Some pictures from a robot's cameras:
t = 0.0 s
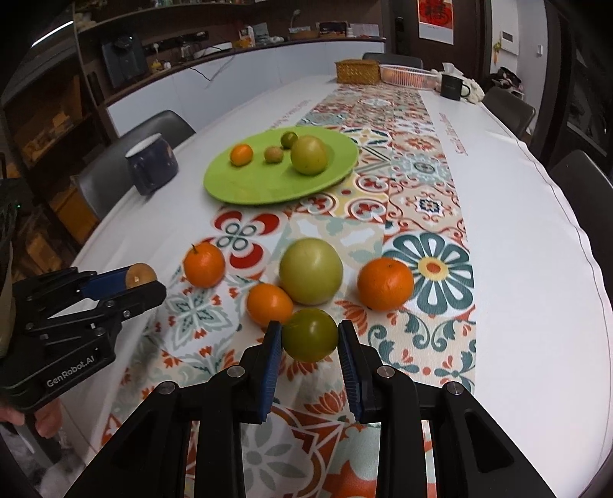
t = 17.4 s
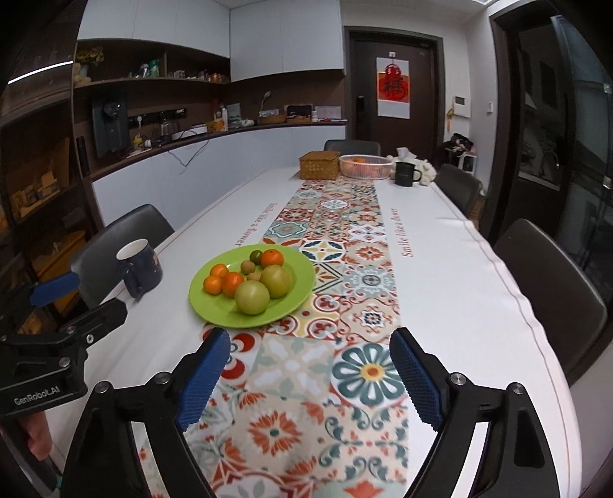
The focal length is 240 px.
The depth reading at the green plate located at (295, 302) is 336 mm.
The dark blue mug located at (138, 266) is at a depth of 361 mm.
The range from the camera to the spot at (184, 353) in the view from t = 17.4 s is 283 mm.
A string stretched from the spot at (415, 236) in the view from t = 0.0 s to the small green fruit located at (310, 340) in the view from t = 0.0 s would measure 158 mm.
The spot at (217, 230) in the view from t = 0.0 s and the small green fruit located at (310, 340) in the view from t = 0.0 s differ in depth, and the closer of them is the small green fruit located at (310, 340) in the view from t = 0.0 s.
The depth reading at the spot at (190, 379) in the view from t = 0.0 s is 153 mm.
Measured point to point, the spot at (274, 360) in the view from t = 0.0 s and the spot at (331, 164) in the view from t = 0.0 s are 259 mm apart.
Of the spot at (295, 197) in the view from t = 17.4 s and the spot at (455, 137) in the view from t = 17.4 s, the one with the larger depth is the spot at (455, 137) in the view from t = 17.4 s.
